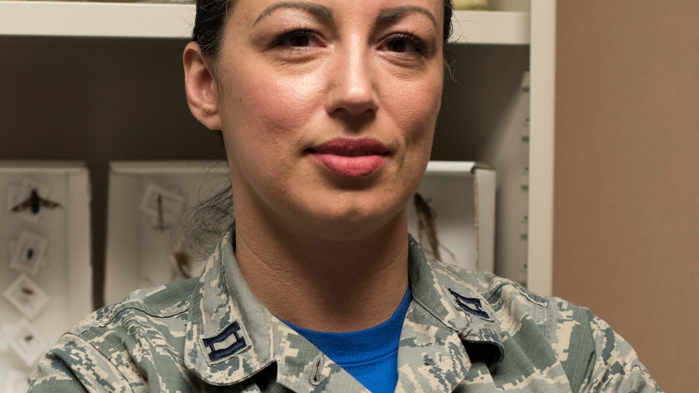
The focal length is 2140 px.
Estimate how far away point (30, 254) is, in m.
1.524
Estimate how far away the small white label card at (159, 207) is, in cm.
153.7
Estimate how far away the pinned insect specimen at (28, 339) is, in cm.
151.9
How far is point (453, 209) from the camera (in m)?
1.511
